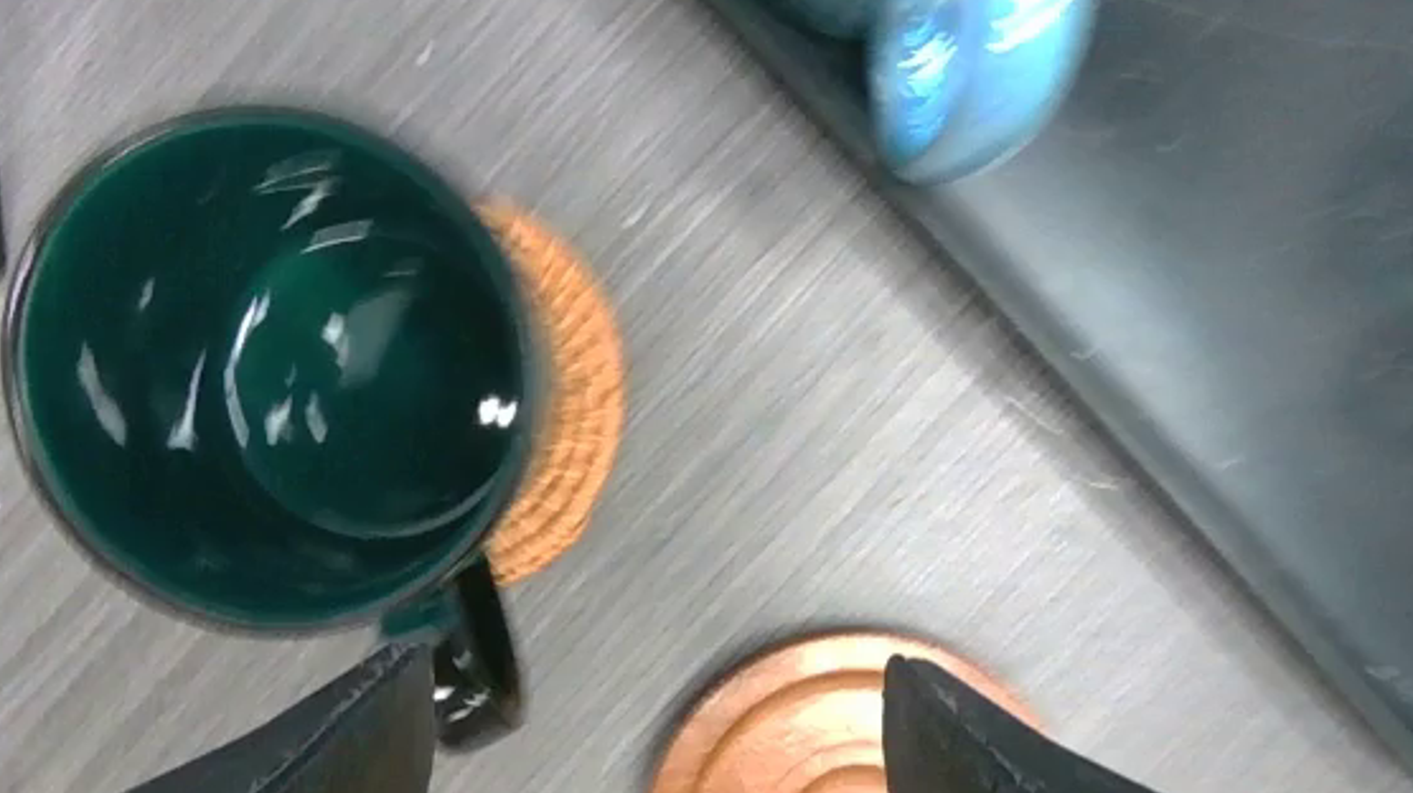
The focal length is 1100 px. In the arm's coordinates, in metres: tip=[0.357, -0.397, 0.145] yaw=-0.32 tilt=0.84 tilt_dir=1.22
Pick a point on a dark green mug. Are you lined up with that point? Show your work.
Dark green mug: at (273, 367)
Going straight down, the gripper lands at: (648, 591)
Gap right in the image ~ -0.090 m
Gap up in the image ~ 0.055 m
Image right, in the arm's axes = (cos(yaw), sin(yaw)) = (cos(-0.32), sin(-0.32)) = (0.949, -0.315)
Image up, in the arm's axes = (-sin(yaw), cos(yaw)) = (0.315, 0.949)
Move = gap right * image right + gap up * image up = -0.090 * (0.949, -0.315) + 0.055 * (0.315, 0.949) = (-0.068, 0.081) m
Target = tip + move = (0.357, -0.397) + (-0.068, 0.081) = (0.289, -0.316) m
Distance to move = sqrt((-0.068)**2 + 0.081**2) = 0.106 m
Lined up (within 0.02 m)? 0.106 >= 0.02, so no
